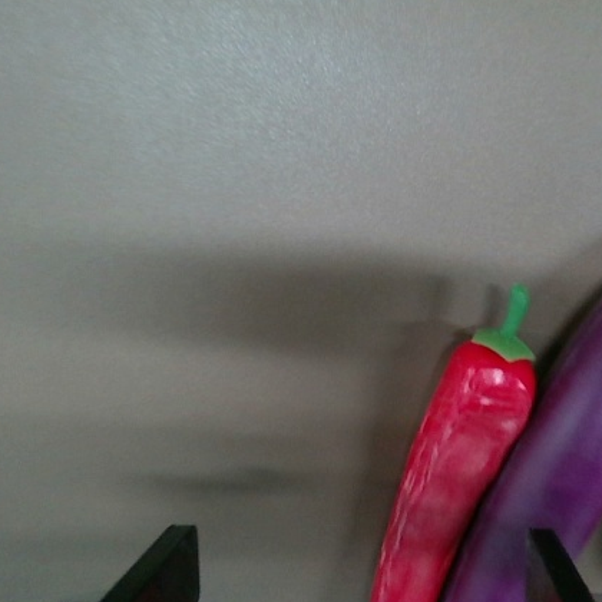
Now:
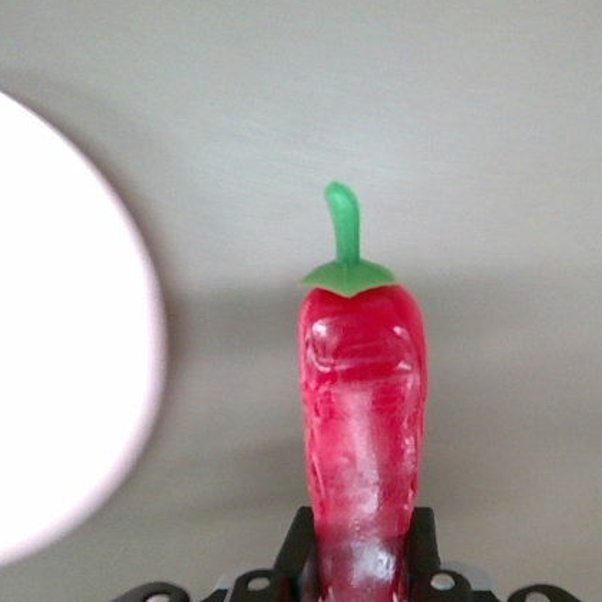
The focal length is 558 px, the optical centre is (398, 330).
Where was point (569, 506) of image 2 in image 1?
[75, 320]
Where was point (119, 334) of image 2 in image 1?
out of view
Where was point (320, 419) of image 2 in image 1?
moved
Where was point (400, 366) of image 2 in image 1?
moved
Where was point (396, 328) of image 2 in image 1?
moved
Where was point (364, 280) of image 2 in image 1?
moved
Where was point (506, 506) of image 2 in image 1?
out of view
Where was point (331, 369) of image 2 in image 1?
moved
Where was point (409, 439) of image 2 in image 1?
moved
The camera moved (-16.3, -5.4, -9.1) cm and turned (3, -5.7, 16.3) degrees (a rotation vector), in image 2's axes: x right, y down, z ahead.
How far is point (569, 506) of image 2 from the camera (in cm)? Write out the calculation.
Same point in image 1: (75, 320)
Lens distortion: small
Without the rotation = (75, 320) rotated by (-3, 5.7, -16.3) degrees = (157, 428)
Disparity in x = 157 − 569 = -412 px
Pixels from centre = 157 − 398 = -241 px
Depth = (focal length × move right − pixels from centre × move ahead) / disparity = (558 × (-16.3) − (-241) × (-9.1)) / (-412) = (-9095.4 − 2193.1) / (-412) = -11288.5 / (-412) = 27.4 cm
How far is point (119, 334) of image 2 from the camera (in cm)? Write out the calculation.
Same point in image 1: out of view, so can't triangulate
Depth by eye ≈ 22.0 cm
